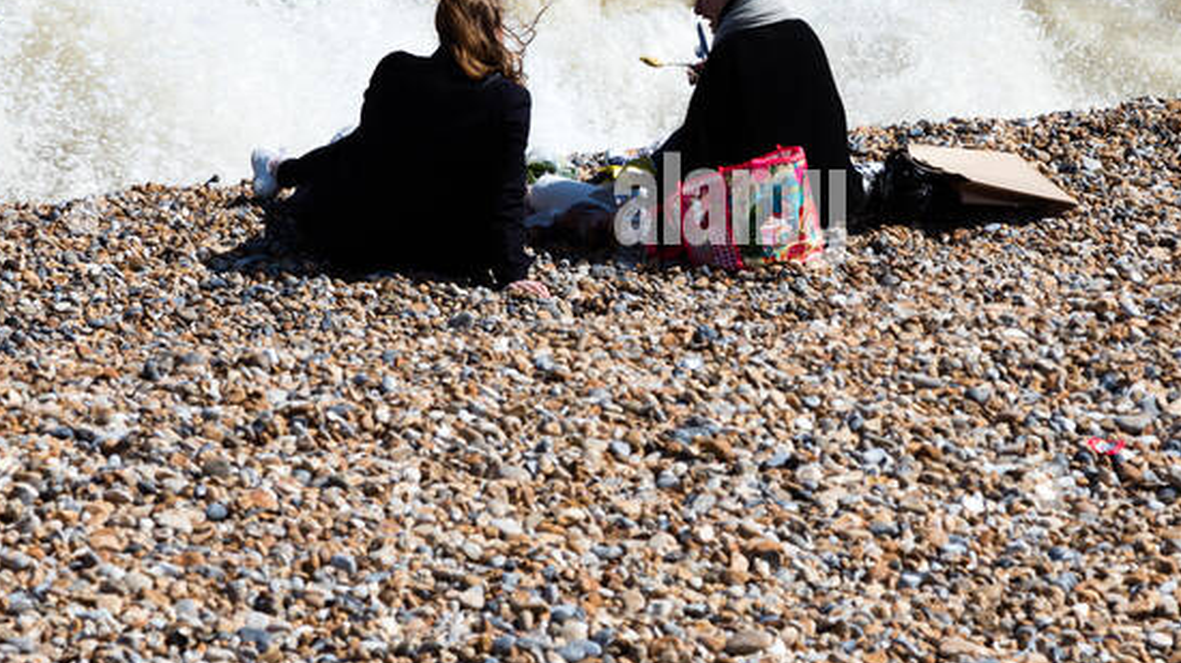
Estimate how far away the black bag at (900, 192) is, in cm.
882.8
